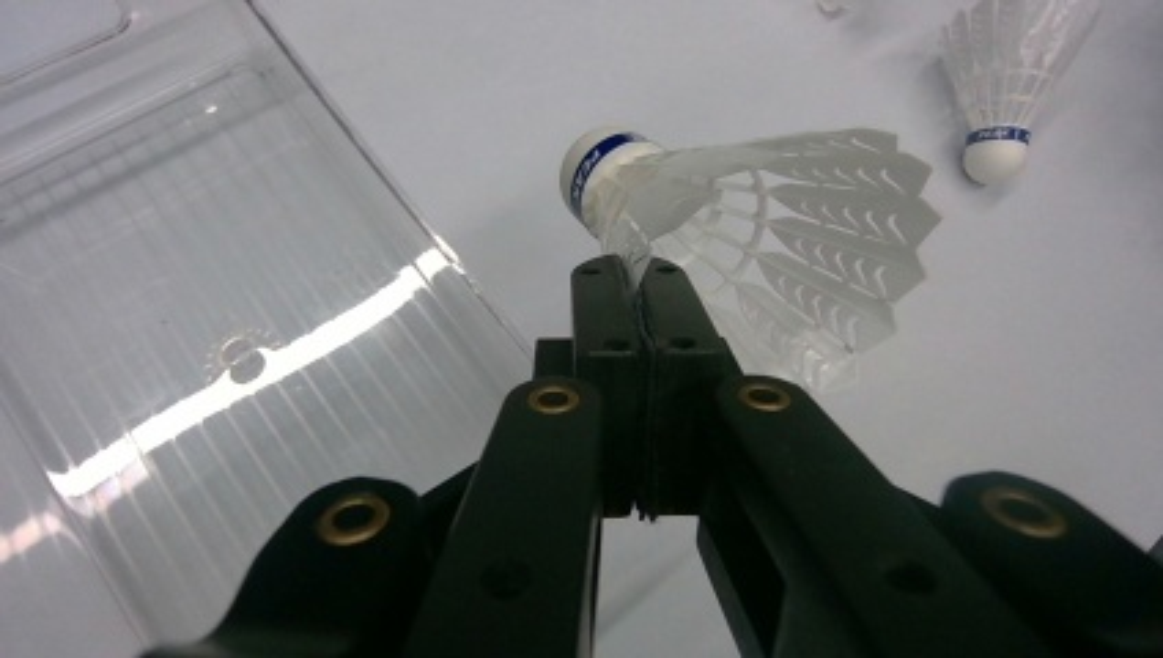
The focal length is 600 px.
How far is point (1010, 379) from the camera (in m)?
0.270
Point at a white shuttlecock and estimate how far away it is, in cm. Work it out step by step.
Position in the image: (1010, 42)
Edge pixels: (945, 46), (1046, 95)
Size in the image = √((1046 − 945)² + (95 − 46)²) = 112 px
Actual size ≈ 5.1 cm
Distance = focal length × actual size / size in the image = 600 × 5.1 / 112 = 27.3 cm
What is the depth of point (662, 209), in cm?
13.6
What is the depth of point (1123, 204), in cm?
30.9
